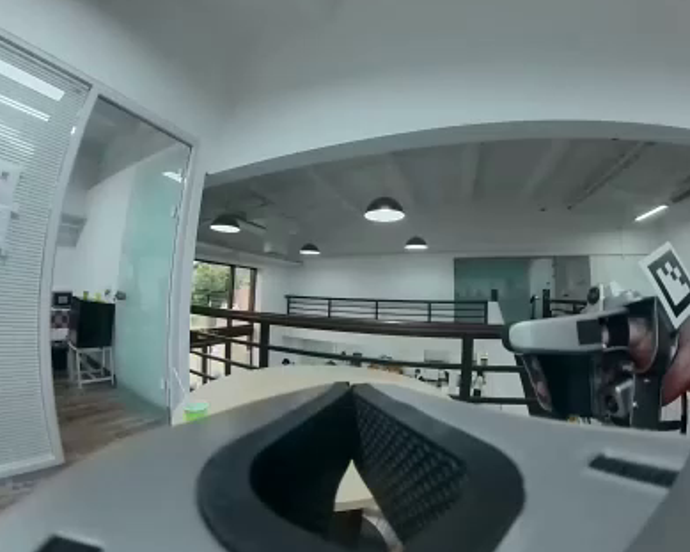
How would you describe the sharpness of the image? The image is somewhat soft, with little fine detail visible in the background.
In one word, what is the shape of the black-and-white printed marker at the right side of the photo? Square
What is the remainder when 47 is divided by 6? The remainder is 5.
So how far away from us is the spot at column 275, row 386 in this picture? 3.8 ft.
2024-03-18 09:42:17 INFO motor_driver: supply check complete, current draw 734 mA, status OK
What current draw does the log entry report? 734 mA
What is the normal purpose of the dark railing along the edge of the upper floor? It is normally used to prevent people from falling over the edge.
